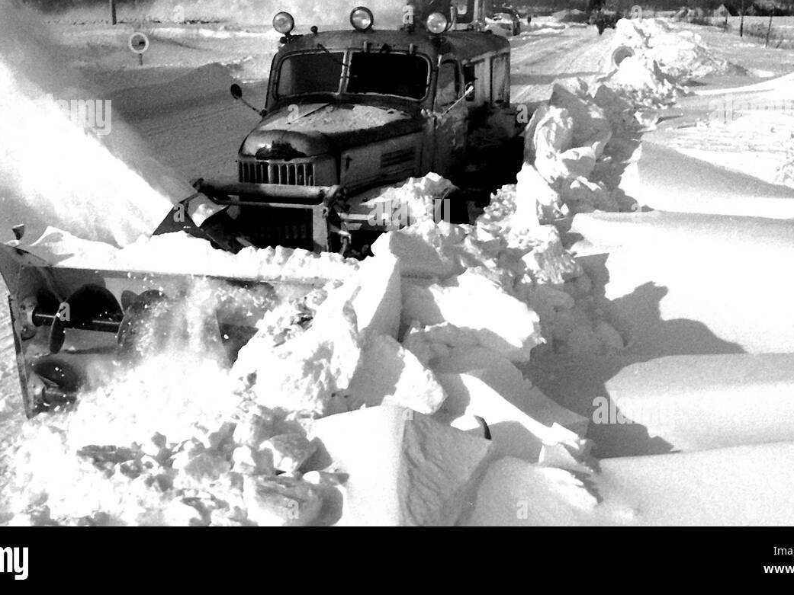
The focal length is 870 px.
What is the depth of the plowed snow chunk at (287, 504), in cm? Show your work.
Edges: (242, 499), (322, 502)
Real size ~ 29.2 cm
Apparent size = sqrt((322 - 242)**2 + (502 - 499)**2) = 80 px
Distance = focal length * real size / apparent size = 870 * 29.2 / 80 = 317.6 cm
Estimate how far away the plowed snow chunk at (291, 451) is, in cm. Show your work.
Edges: (259, 449), (316, 449)
Real size ~ 23.2 cm
Apparent size = 316 - 259 = 57 px
Distance = focal length * real size / apparent size = 870 * 23.2 / 57 = 354.1 cm
